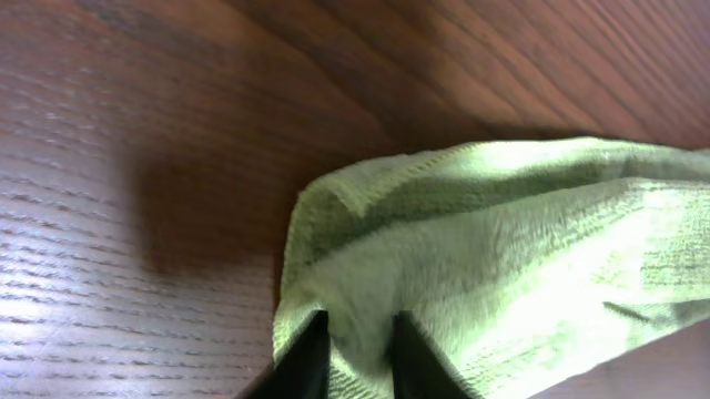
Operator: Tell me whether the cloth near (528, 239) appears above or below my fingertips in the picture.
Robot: Above
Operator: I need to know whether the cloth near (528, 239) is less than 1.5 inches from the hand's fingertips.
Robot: No
